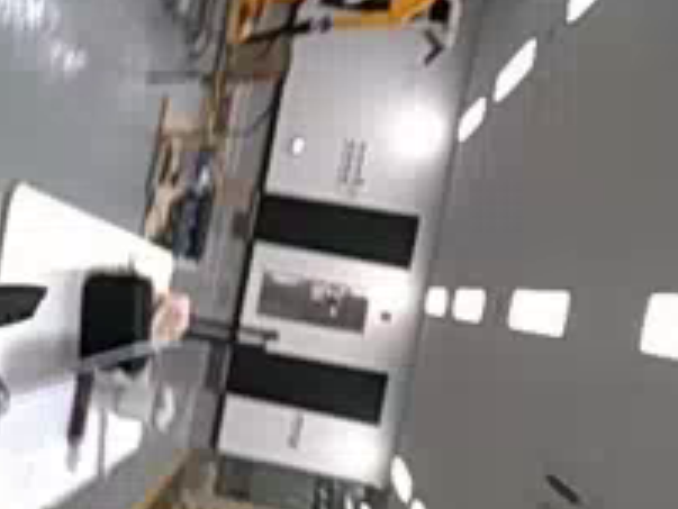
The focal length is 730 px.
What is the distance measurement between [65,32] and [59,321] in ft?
6.408

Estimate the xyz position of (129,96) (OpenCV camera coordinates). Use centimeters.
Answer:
(-111.9, -84.8, 383.4)

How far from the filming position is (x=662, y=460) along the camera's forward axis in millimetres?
3302

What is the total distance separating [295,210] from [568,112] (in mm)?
4743

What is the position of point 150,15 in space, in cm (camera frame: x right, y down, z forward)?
(-103.8, -130.8, 396.6)

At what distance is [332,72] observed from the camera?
10.279 metres

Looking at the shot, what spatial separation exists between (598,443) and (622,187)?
4.885 feet

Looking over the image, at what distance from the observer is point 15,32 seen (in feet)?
7.934

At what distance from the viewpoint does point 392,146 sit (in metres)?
10.142

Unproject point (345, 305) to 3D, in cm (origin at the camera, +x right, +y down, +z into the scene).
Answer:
(5.0, 68.5, 985.5)

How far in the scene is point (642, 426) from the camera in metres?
3.576

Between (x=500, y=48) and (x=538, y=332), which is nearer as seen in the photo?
(x=538, y=332)

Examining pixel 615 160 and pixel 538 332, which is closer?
pixel 615 160

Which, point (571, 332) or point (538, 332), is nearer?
point (571, 332)

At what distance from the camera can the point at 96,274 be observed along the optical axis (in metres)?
1.457

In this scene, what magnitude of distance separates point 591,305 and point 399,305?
5379mm

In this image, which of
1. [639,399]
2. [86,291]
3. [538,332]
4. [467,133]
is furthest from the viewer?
[467,133]

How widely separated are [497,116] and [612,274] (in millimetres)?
4310

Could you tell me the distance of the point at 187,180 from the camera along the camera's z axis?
541.4 cm

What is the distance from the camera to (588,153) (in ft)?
17.165

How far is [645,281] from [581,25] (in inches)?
111.40

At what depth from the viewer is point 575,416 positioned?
172.33 inches

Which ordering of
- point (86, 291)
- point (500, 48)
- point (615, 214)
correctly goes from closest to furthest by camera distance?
point (86, 291), point (615, 214), point (500, 48)
